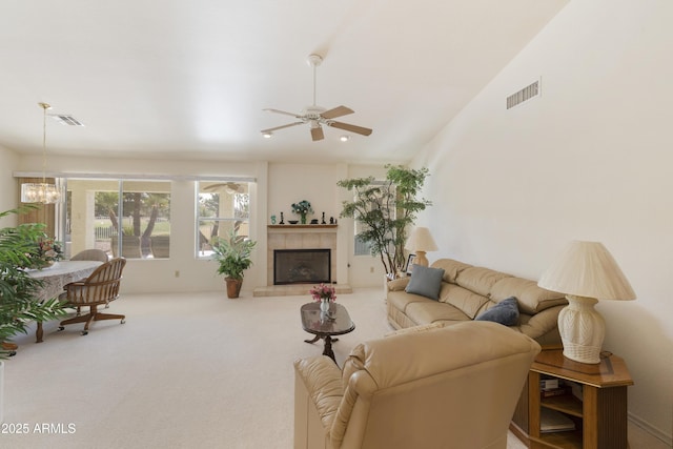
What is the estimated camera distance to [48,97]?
3.55 meters

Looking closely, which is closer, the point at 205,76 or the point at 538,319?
the point at 538,319

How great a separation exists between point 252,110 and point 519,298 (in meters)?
3.78

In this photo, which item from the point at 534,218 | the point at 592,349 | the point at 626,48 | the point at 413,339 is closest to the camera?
the point at 413,339

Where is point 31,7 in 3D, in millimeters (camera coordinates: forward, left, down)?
(2377, 2442, -1732)

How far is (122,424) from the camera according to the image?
202 centimetres

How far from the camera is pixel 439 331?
1.09 metres

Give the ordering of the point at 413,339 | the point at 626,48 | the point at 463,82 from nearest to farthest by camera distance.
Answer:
the point at 413,339, the point at 626,48, the point at 463,82

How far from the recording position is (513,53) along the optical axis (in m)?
3.18

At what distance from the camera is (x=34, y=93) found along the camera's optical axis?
345 centimetres

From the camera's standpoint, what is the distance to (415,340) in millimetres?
1022

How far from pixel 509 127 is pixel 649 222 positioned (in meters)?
1.74

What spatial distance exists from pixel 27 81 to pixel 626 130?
222 inches

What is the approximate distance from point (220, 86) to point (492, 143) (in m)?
3.34

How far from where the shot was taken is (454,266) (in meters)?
3.88

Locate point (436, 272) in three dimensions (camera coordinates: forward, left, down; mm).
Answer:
(3695, -1248, 601)

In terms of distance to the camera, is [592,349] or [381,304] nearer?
[592,349]

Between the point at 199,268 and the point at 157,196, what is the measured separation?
1616mm

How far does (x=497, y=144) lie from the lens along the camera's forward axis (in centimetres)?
356

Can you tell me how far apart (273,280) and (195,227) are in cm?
184

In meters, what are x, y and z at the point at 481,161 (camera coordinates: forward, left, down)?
(3.88, -1.89, -0.82)

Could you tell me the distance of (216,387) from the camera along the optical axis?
2469 millimetres

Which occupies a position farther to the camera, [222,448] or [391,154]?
[391,154]
